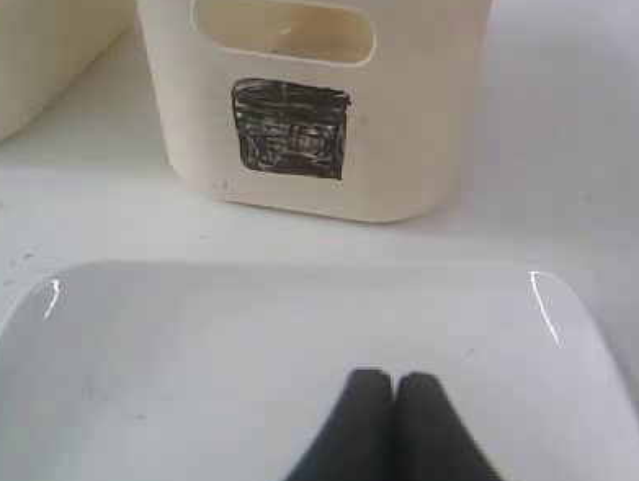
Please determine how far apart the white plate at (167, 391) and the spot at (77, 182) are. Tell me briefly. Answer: About 180 millimetres.
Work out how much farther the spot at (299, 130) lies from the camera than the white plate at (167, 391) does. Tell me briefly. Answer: Just about 54 millimetres.
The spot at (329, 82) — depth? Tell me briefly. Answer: About 367 millimetres from the camera.
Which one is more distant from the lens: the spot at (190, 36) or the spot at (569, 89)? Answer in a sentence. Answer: It would be the spot at (569, 89).
